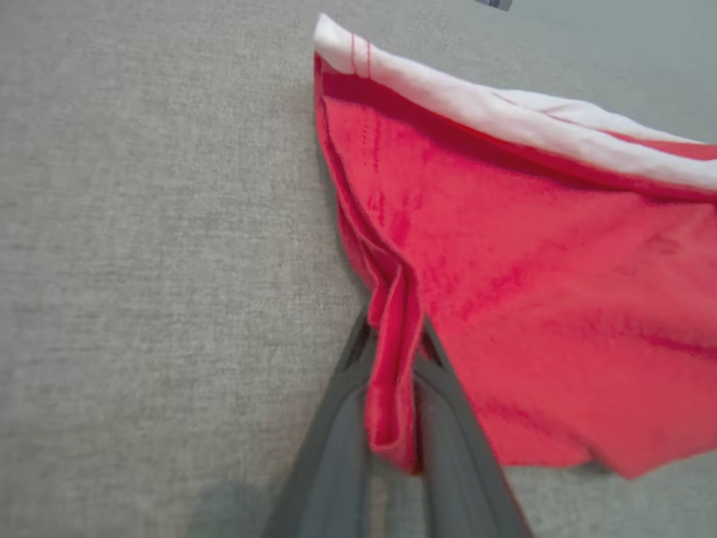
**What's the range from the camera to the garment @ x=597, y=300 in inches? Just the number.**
4.4

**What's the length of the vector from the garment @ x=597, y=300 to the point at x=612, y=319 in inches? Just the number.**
0.3

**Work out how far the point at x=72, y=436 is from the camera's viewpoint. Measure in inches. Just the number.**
3.1

